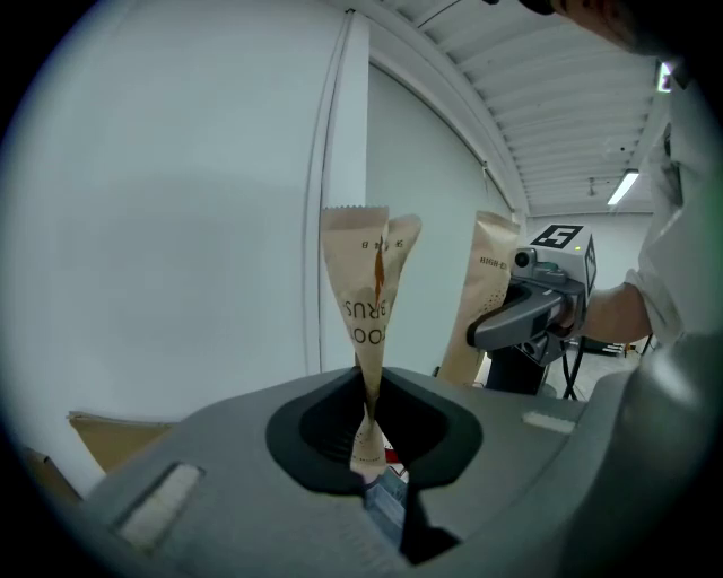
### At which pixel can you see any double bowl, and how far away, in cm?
Not visible.

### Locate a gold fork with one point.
Not visible.

